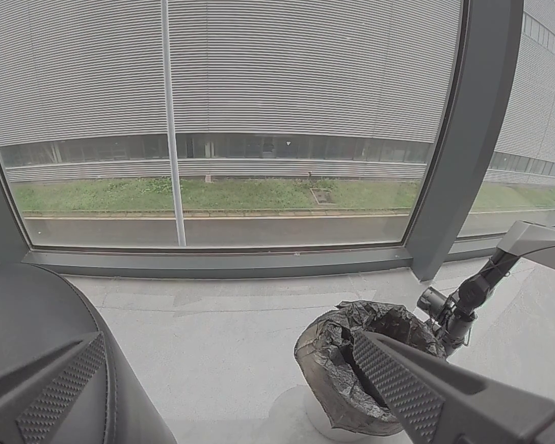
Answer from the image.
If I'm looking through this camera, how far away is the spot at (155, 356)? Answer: 57.1 cm
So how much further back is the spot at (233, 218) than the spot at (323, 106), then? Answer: 13.5 cm
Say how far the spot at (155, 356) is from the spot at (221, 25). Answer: 82.2 cm
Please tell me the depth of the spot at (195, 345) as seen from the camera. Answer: 61.9 cm
